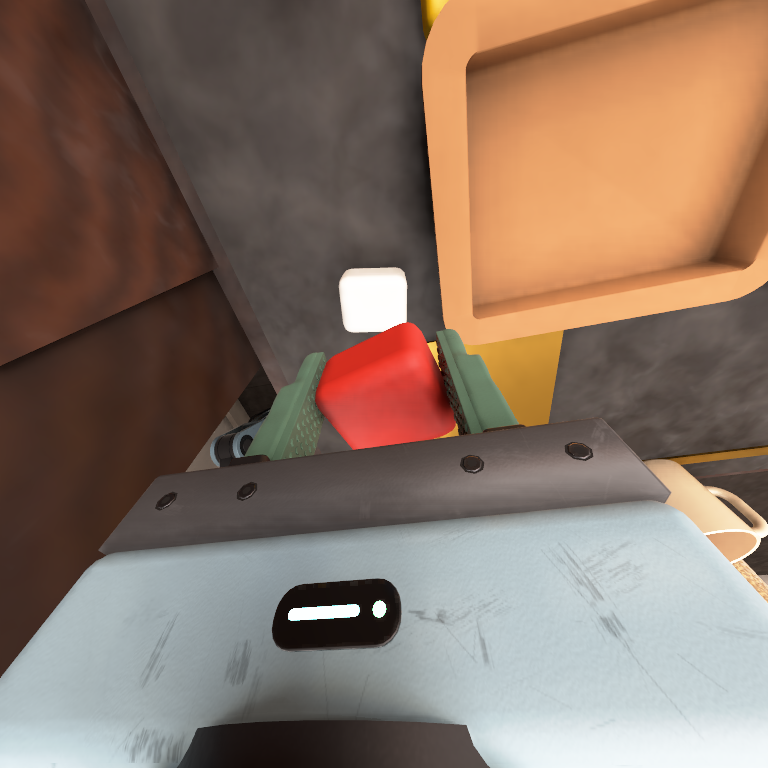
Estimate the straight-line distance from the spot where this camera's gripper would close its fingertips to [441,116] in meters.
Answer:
0.14

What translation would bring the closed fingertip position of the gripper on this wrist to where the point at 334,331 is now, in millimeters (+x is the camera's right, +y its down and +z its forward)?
(-46, -36, 115)

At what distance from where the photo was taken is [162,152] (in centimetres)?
20.3

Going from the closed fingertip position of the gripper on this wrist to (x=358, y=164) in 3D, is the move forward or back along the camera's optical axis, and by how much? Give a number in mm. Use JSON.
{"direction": "forward", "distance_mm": 45}

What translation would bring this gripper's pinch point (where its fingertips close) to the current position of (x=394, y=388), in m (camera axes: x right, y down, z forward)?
(0.005, 0.016, -0.038)

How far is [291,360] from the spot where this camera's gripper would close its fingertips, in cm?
16.3

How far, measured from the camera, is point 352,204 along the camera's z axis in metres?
0.21

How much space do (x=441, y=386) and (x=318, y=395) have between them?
0.175ft

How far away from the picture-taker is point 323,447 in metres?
0.36

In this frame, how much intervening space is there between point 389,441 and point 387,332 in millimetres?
51

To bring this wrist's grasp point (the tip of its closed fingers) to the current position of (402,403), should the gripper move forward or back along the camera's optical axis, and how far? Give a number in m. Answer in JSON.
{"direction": "back", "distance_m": 0.034}

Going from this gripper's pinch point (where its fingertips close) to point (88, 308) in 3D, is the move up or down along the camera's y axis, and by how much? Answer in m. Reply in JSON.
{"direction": "up", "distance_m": 0.023}

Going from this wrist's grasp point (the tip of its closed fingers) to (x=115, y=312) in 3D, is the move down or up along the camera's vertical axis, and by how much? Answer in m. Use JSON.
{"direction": "up", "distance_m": 0.024}

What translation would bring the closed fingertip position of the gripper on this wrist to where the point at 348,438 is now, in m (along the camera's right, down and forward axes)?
(-0.016, 0.040, -0.020)

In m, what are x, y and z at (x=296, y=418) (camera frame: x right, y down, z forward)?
(-0.033, 0.013, 0.106)

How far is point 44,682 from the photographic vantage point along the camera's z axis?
41 millimetres

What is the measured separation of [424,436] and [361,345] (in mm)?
52

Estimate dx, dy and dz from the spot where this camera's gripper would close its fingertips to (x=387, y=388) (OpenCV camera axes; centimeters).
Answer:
(0.2, 1.6, -3.8)

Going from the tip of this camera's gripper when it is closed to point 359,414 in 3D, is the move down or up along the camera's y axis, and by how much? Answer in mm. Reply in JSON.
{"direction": "down", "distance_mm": 27}

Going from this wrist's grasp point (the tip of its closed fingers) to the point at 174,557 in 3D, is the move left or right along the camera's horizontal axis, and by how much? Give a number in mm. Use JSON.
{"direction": "left", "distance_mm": 39}
